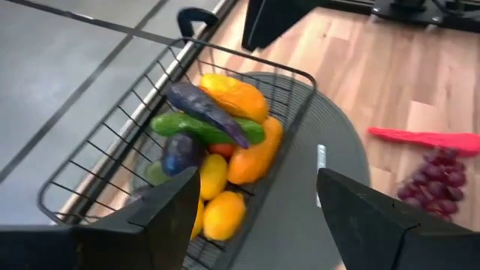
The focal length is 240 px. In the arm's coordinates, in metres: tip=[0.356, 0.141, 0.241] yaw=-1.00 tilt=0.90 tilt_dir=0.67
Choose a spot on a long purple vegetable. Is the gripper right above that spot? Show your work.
Long purple vegetable: pixel (214, 116)
Spot straight below the gripper: (273, 248)
Gap right in the picture ≈ -0.062 m
Gap up in the picture ≈ 0.140 m
Picture right, in the arm's axes = (cos(yaw), sin(yaw)) = (cos(-1.00), sin(-1.00)) = (0.540, -0.841)
Picture up, in the arm's axes = (-sin(yaw), cos(yaw)) = (0.841, 0.540)
Move = gap right × picture right + gap up × picture up = -0.062 × (0.540, -0.841) + 0.140 × (0.841, 0.540) = (0.084, 0.128) m
Goal = tip + move = (0.356, 0.141) + (0.084, 0.128) = (0.440, 0.269) m
Distance to move = √(0.084² + 0.128²) = 0.153 m
Lined up (within 0.02 m)? 0.153 ≥ 0.02, so no
